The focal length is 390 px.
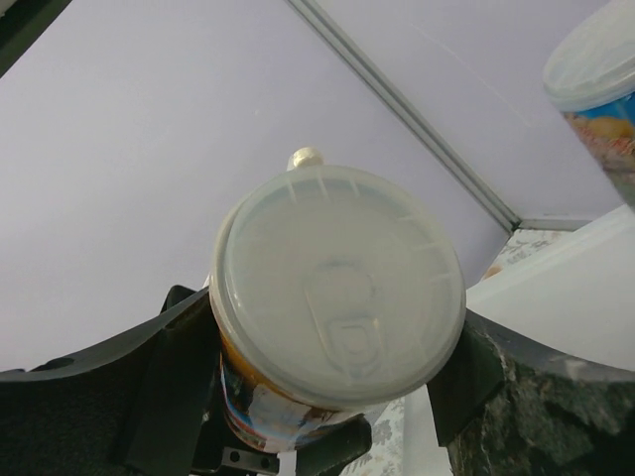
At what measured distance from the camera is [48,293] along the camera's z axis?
0.666m

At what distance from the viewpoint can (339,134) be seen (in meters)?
0.791

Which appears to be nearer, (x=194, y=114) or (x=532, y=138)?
(x=532, y=138)

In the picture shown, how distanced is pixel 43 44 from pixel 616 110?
806 millimetres

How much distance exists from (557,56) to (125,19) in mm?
726

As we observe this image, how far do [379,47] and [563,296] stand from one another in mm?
609

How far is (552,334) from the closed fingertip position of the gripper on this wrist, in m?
0.192

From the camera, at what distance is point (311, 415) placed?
10.4cm

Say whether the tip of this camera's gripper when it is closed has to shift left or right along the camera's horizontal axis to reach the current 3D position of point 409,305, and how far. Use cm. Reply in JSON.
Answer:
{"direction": "right", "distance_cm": 2.2}

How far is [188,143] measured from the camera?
0.711m

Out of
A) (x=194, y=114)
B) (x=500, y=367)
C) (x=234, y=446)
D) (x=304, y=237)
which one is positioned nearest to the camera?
(x=500, y=367)

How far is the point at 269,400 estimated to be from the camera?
0.101 meters

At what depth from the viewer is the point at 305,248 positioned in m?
0.097

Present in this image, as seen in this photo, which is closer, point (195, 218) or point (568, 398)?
point (568, 398)

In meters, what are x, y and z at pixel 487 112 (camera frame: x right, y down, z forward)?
(0.289, -0.226, 0.669)

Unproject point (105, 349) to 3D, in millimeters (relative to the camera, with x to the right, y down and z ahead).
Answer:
(-48, 24, 85)

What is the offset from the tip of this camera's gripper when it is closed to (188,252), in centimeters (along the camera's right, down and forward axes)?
(-24.8, 0.0, 57.7)

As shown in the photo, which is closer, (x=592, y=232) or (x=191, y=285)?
(x=592, y=232)

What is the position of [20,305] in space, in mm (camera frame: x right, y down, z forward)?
(-514, 108, 656)

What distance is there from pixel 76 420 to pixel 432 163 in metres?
0.865

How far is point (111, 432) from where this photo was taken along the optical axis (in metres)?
0.071

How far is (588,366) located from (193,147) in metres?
0.732

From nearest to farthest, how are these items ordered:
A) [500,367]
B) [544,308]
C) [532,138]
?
1. [500,367]
2. [544,308]
3. [532,138]

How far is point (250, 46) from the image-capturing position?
28.68 inches

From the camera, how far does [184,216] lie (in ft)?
2.360

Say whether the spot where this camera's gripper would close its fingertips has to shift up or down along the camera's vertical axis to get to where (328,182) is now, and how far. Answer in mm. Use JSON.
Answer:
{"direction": "up", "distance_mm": 36}
